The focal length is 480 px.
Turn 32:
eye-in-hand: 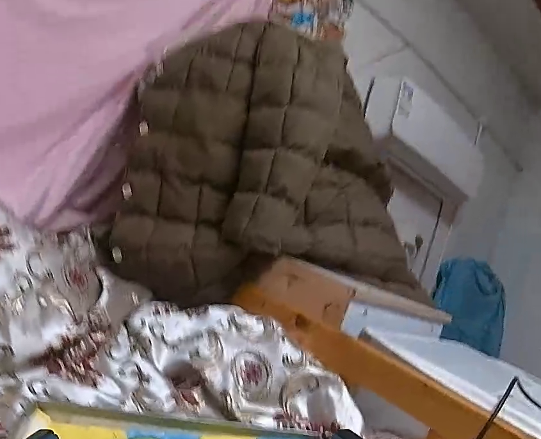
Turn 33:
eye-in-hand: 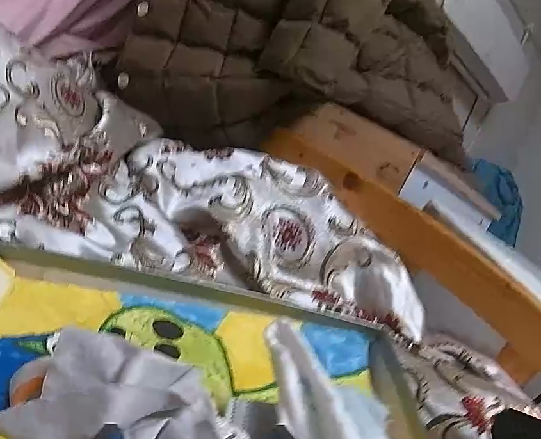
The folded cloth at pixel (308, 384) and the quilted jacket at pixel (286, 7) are 65 cm apart.
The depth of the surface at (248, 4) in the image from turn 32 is 138 cm.
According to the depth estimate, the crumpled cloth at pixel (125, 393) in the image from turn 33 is 20 cm from the camera.
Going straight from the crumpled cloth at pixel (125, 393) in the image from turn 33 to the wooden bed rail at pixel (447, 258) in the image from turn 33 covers 44 cm.
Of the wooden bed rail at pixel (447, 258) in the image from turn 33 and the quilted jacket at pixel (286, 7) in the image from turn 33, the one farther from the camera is the quilted jacket.
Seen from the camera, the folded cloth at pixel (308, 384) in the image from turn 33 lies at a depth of 23 cm.
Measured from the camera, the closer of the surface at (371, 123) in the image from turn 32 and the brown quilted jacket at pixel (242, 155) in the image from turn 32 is the brown quilted jacket at pixel (242, 155) in the image from turn 32.
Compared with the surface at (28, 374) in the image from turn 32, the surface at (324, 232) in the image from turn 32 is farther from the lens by 37 cm.
